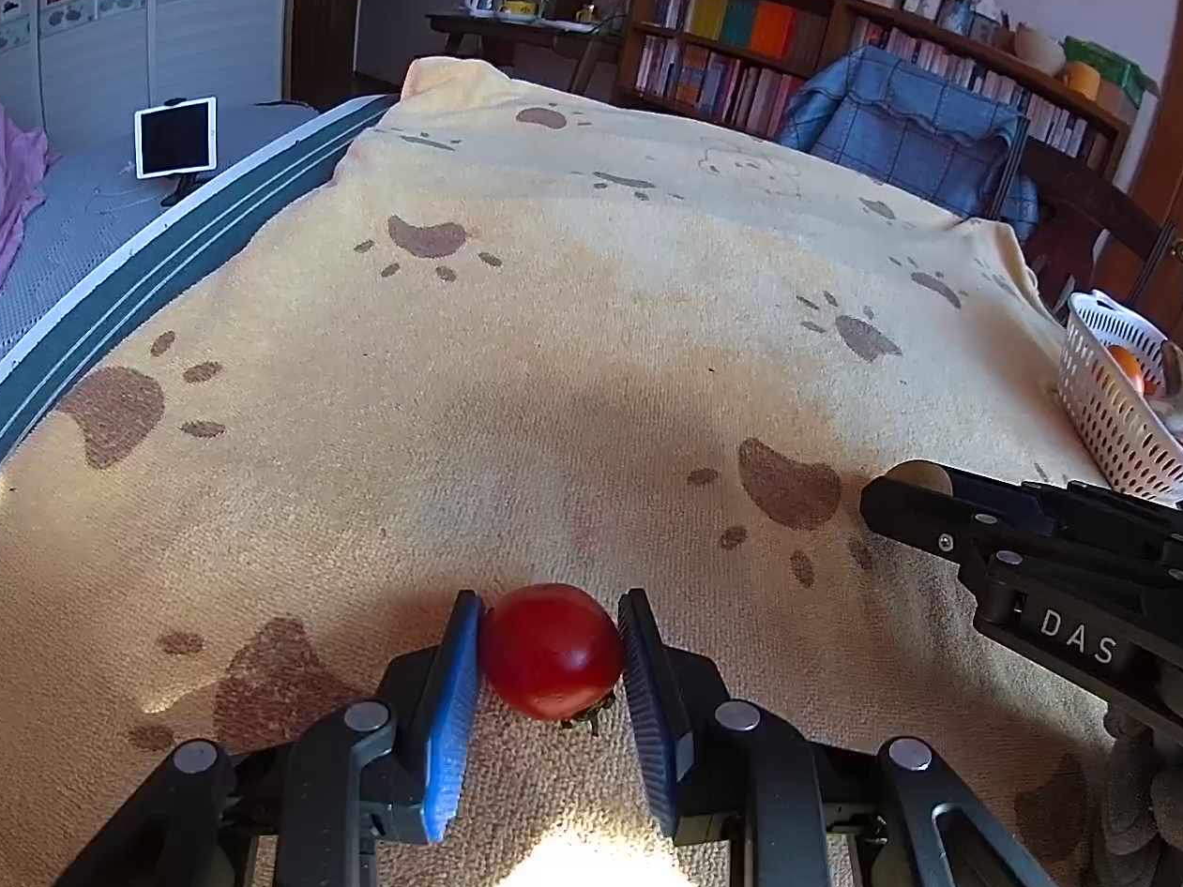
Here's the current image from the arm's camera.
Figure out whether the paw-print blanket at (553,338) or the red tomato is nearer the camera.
the red tomato

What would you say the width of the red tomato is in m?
0.027 m

